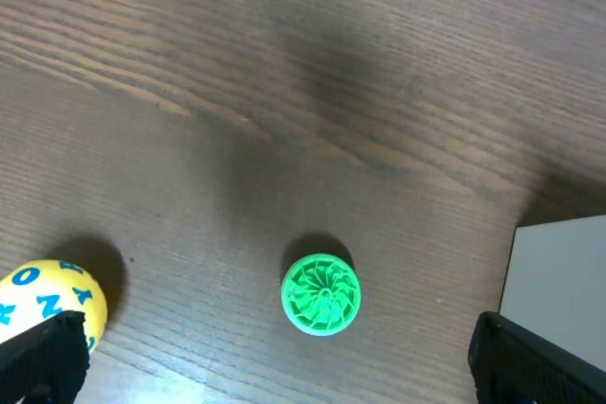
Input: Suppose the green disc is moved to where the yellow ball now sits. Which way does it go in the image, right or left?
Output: left
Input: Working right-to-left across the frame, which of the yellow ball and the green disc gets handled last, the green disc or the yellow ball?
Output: the yellow ball
